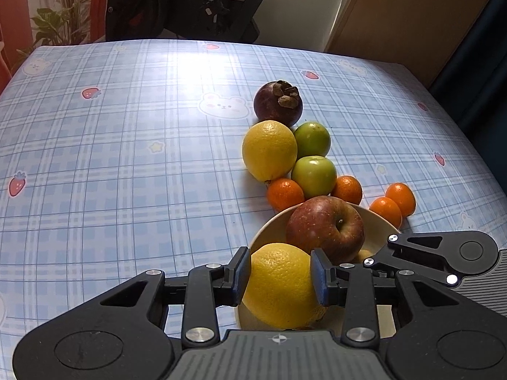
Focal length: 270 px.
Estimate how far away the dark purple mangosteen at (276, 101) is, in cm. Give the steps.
Real span ≈ 5.8 cm
Endpoints: (254, 97), (302, 107)
Apparent span = √((302 - 254)² + (107 - 97)²) = 49 px
Distance = focal length · real span / apparent span = 270 · 5.8 / 49 = 32.0 cm
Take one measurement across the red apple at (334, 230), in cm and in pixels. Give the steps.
Real span ≈ 6.5 cm
Endpoints: (293, 211), (363, 244)
Apparent span = √((363 - 293)² + (244 - 211)²) = 77 px
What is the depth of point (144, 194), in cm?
23.9
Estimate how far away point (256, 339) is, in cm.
5.9
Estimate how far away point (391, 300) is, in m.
0.091
